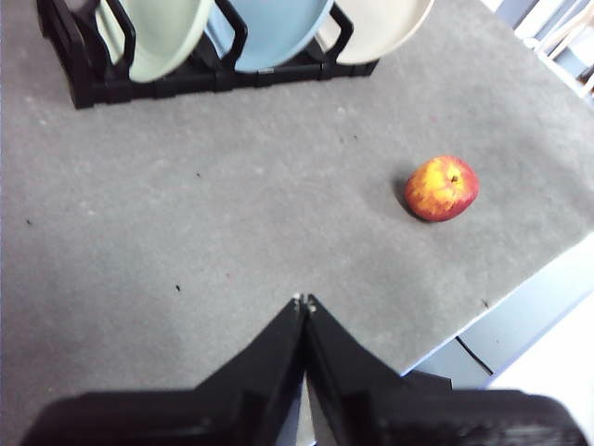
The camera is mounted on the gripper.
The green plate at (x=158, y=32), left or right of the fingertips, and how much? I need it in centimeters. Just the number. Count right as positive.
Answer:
-14.5
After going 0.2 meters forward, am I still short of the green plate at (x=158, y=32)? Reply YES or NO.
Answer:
YES
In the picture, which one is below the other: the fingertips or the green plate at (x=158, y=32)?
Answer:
the fingertips
